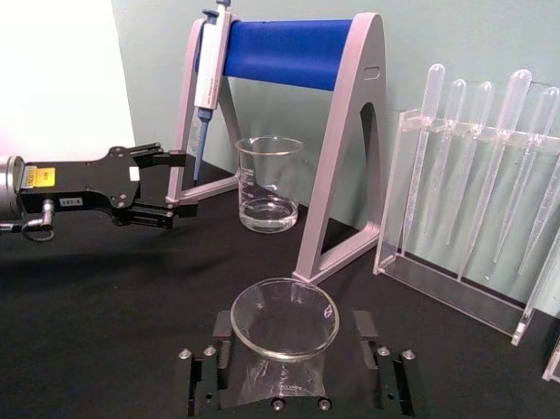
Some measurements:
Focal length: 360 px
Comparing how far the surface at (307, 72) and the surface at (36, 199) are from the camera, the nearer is the surface at (36, 199).
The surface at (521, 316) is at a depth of 33.2cm.
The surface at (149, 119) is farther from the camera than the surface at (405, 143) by 58.8cm.
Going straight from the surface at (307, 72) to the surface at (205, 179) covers 36.4cm.
